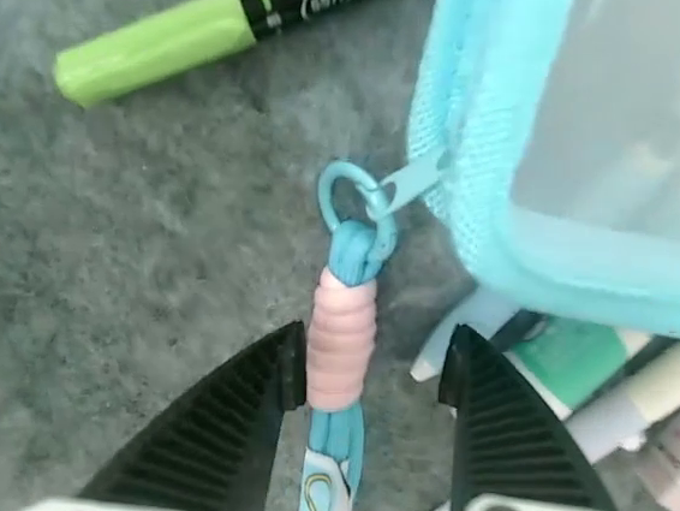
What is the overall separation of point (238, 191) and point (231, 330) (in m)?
0.035

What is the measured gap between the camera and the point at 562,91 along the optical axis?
119mm

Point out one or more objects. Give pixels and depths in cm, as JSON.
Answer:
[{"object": "green-capped black marker", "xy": [197, 28], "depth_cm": 10.9}, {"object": "teal pouch", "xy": [583, 112], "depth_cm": 11.9}]

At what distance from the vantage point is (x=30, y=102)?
122 millimetres

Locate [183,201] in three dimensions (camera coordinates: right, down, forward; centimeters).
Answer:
(-3.7, -1.3, 12.8)

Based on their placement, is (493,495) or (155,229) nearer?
(493,495)

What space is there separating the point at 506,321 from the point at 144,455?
8.5cm

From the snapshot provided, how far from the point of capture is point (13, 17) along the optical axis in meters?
0.117

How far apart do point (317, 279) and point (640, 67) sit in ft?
0.283

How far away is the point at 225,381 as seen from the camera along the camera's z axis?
109mm

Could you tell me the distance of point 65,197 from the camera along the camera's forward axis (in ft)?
0.422

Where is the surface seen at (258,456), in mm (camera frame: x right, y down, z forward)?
(-15, 37, 101)

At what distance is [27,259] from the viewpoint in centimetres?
13.3

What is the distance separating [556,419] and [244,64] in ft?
0.313

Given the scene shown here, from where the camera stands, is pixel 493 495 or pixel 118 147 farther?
pixel 118 147

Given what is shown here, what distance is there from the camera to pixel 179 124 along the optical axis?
0.123 m

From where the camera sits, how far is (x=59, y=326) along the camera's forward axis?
13.8cm

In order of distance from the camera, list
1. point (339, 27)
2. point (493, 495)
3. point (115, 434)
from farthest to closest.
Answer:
point (115, 434) > point (339, 27) > point (493, 495)
